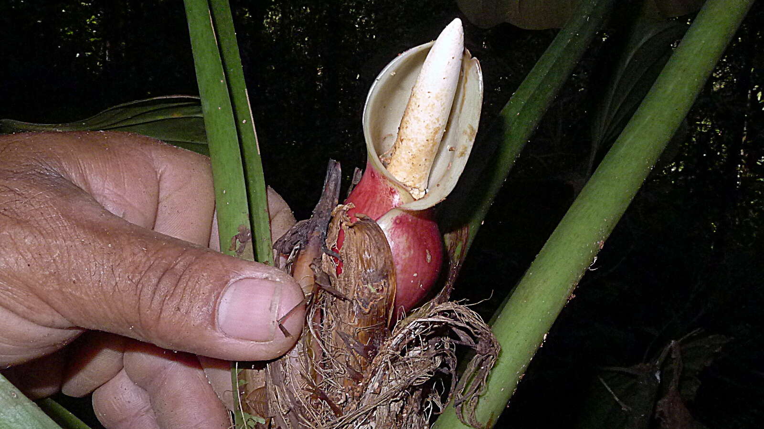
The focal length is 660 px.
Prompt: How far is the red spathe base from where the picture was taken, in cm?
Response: 15.9 cm

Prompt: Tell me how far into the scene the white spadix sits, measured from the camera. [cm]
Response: 15.8 cm

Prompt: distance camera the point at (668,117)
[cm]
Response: 16.1 cm

